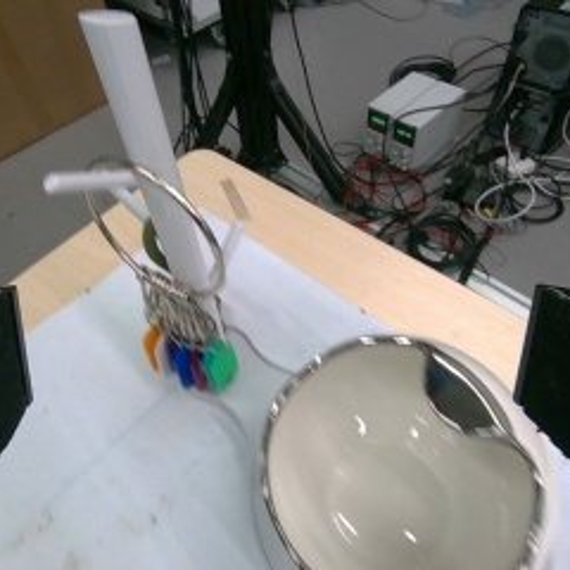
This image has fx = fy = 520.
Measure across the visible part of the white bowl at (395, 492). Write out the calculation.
Actual span ≈ 11.7 cm
Edge pixels: (264, 453), (526, 453)
Span in pixels = 526 − 264 = 262 px
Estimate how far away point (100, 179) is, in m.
0.21
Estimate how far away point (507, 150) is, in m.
1.32
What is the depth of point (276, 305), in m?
0.41
